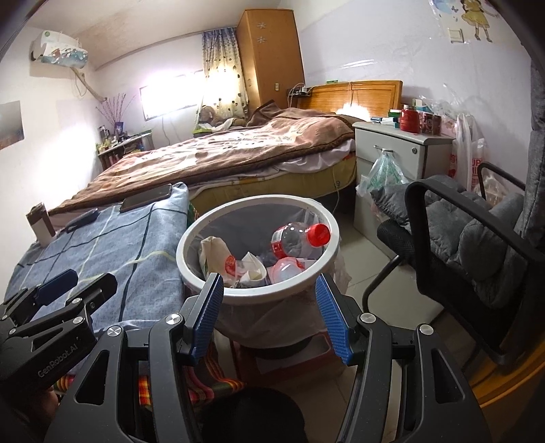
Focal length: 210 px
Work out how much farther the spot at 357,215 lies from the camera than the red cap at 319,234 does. 76.7 cm
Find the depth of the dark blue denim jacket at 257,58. no dark blue denim jacket in this image
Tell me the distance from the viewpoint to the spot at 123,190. 76.8 cm
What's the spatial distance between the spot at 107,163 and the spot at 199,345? 305.3 cm
